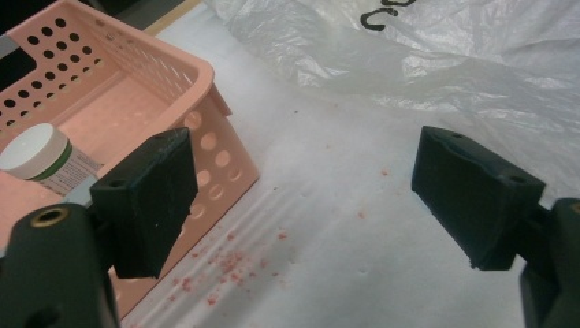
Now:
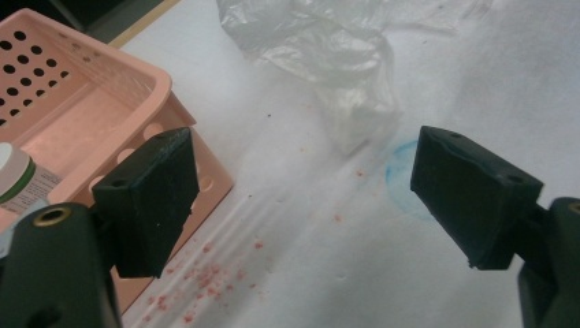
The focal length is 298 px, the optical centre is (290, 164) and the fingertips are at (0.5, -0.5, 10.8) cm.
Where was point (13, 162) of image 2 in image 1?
[54, 141]
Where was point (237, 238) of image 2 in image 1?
[261, 228]
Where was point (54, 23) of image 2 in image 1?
[93, 11]
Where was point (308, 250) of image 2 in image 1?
[331, 244]
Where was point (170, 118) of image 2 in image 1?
[209, 108]
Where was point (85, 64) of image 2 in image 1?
[118, 52]
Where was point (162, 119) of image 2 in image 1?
[202, 108]
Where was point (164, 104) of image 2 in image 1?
[207, 93]
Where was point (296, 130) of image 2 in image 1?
[322, 127]
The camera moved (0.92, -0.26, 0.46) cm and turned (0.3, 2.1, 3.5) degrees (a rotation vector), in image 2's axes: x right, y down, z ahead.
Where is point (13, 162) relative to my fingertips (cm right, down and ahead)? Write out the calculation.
In image 1: (54, 141)
Lens distortion: small
Without the rotation = (54, 141) rotated by (-0.3, -2.1, -3.5) degrees = (35, 157)
Parallax in x = 35 - 13 = 22 px
Pixels from centre = 35 - 290 = -255 px
Depth = (focal length * move right - pixels from centre * move ahead) / parallax = (298 * 0.92 - (-255) * 0.46) / 22 = (274.16 - (-117.3)) / 22 = 391.46 / 22 = 17.8 cm
Right of the camera ≈ -16.7 cm
Down from the camera ≈ -0.2 cm
Offset = (right, down, depth) - fingertips = (-16.7, -0.2, 17.8) - (0.5, -0.5, 10.8) = (-17.2, 0.3, 7.0) cm
Would closing now pinch that exact spot? no
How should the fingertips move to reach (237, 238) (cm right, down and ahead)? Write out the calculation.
In image 1: (261, 228)
Lens distortion: small
Without the rotation = (261, 228) rotated by (-0.3, -2.1, -3.5) degrees = (254, 232)
Parallax in x = 254 - 237 = 17 px
Pixels from centre = 254 - 290 = -36 px
Depth = (focal length * move right - pixels from centre * move ahead) / parallax = (298 * 0.92 - (-36) * 0.46) / 17 = (274.16 - (-16.56)) / 17 = 290.72 / 17 = 17.1 cm
Right of the camera = (x - centre x) * depth / focal length = (237 - 290) * 17.1 / 298 = -3.0 cm
Down from the camera = (y - centre y) * depth / focal length = (238 - 164) * 17.1 / 298 = 4.2 cm
Offset = (right, down, depth) - fingertips = (-3.0, 4.2, 17.1) - (0.5, -0.5, 10.8) = (-3.5, 4.7, 6.3) cm
Would closing now pinch that exact spot? no
